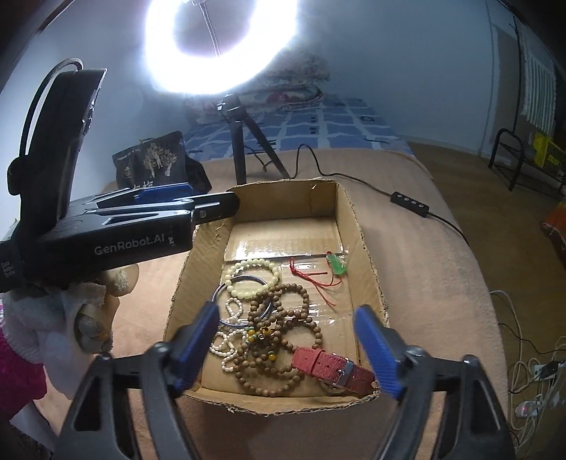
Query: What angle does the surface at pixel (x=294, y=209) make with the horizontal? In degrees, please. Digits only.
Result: 82
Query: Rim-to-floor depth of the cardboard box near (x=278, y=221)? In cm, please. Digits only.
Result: 6
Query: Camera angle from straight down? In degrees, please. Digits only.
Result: 49
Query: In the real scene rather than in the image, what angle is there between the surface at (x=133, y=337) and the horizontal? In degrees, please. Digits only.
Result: 0
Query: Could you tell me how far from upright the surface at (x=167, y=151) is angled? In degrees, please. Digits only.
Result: 8
